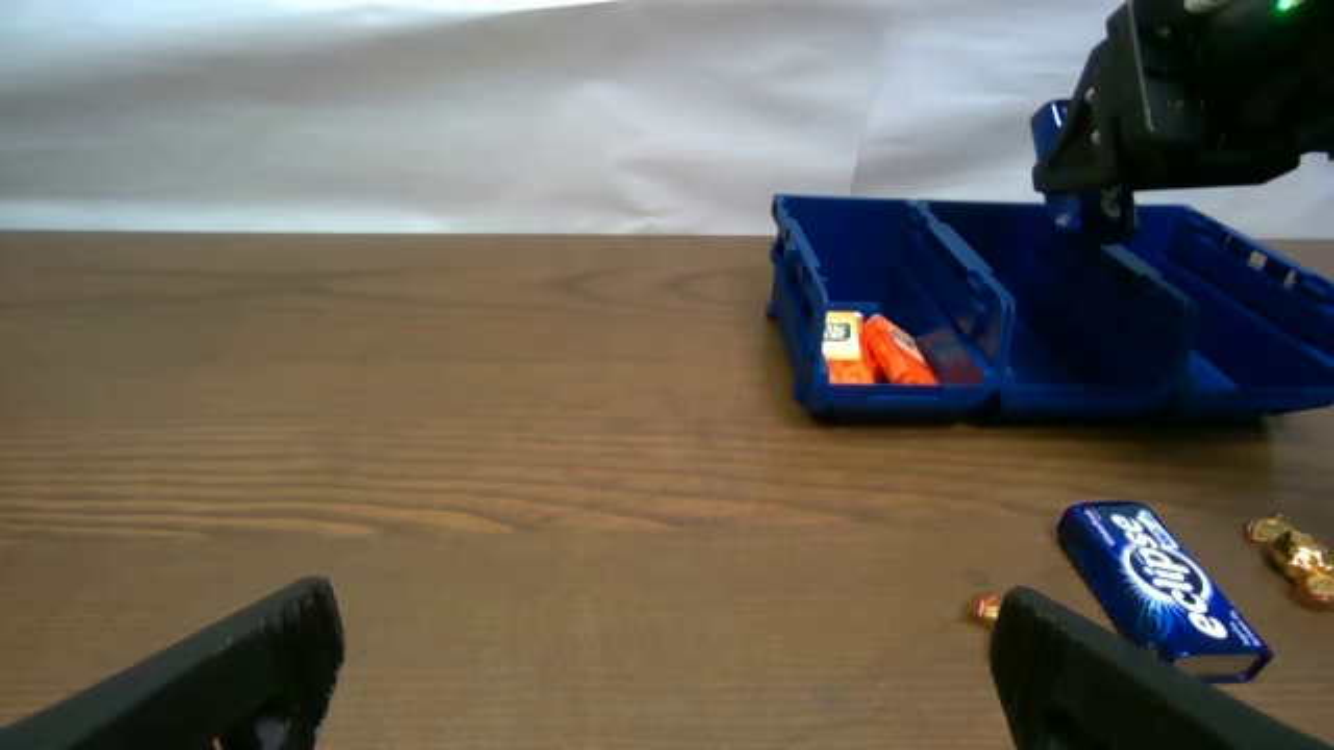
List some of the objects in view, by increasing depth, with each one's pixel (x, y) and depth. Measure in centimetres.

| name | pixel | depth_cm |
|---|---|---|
| orange candy package | [849, 361] | 39.3 |
| orange candy package | [897, 355] | 39.8 |
| blue plastic bin | [1068, 355] | 43.9 |

